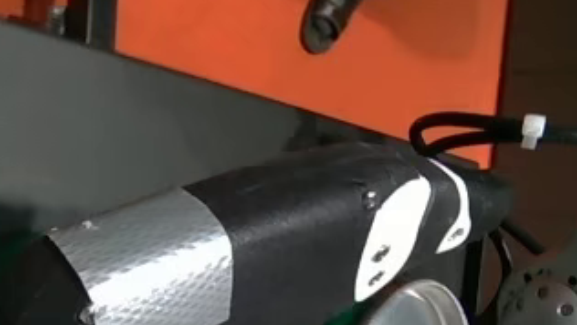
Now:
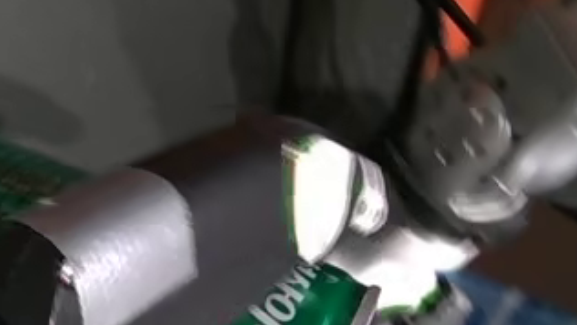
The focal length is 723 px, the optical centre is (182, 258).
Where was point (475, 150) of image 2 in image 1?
out of view
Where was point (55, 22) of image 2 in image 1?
hidden
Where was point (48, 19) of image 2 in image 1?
hidden
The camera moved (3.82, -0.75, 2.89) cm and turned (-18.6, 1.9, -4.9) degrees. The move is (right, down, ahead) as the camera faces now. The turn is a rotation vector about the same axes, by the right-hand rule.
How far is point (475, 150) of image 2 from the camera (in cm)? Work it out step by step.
In image 1: out of view, so can't triangulate
Depth ≈ 28.6 cm
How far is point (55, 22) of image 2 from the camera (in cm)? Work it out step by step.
In image 1: hidden, so can't triangulate
Depth ≈ 23.9 cm
